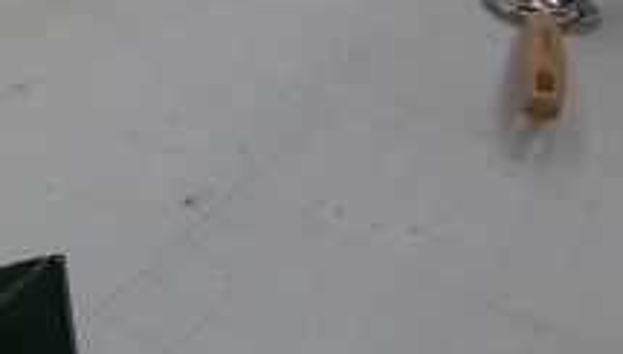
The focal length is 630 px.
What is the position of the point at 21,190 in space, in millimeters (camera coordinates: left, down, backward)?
(113, 5, -244)

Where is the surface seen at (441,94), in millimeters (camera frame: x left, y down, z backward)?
(-66, -41, -325)

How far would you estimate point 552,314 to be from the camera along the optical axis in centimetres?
21.3

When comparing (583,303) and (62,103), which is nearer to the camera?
(583,303)

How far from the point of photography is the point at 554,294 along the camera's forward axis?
0.22 meters

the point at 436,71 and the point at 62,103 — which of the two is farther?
the point at 436,71

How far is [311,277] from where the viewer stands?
0.22 m

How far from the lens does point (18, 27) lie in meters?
0.35

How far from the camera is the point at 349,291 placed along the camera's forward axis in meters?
0.21

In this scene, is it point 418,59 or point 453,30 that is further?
point 453,30

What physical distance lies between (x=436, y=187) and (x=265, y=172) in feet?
0.23

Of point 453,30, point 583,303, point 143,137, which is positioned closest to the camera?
point 583,303

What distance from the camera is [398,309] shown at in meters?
0.21

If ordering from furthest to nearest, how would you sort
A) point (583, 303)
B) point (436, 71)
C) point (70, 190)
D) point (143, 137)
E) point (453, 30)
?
point (453, 30), point (436, 71), point (143, 137), point (70, 190), point (583, 303)

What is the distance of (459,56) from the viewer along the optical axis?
0.36 metres

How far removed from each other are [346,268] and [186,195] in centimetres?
7.1

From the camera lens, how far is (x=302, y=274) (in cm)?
21.9

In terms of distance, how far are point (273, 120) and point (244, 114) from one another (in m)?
0.01

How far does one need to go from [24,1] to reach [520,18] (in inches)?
11.75

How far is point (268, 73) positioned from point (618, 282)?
19.1 centimetres

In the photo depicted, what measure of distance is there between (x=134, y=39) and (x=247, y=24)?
0.212ft

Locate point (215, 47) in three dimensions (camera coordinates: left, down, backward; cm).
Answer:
(5.1, -6.8, -34.6)

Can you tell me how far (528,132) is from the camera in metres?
0.30
